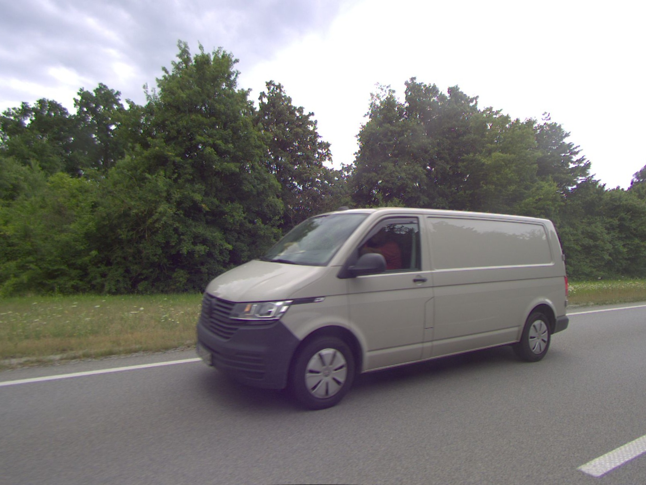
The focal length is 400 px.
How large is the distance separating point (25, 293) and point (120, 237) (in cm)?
357

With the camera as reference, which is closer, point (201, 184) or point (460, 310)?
point (460, 310)

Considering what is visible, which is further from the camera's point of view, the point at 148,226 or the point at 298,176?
the point at 298,176

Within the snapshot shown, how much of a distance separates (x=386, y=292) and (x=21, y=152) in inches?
2373

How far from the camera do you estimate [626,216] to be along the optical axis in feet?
120

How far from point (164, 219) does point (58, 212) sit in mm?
3833

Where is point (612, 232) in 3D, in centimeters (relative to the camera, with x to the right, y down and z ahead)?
(2375, -77, 3293)

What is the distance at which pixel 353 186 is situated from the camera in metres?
27.7

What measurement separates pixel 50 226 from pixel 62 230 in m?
1.50

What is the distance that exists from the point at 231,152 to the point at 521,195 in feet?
60.8

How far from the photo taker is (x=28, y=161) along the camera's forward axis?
164 feet

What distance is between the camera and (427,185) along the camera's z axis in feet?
87.4

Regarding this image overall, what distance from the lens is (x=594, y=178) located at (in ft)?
110

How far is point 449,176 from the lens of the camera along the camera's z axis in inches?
1058

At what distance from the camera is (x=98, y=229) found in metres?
15.5

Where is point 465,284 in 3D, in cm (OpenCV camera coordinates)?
(167, 48, 467)

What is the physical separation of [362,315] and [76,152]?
227ft

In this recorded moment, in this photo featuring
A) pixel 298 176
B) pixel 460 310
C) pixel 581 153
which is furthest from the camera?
pixel 581 153

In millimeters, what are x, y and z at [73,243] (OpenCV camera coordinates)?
(-10236, 56, 16209)

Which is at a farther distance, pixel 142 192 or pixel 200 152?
pixel 200 152

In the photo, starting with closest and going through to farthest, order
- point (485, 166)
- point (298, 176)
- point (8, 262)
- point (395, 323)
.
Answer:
point (395, 323) < point (8, 262) < point (298, 176) < point (485, 166)

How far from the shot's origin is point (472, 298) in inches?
185

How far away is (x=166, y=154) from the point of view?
16522 millimetres
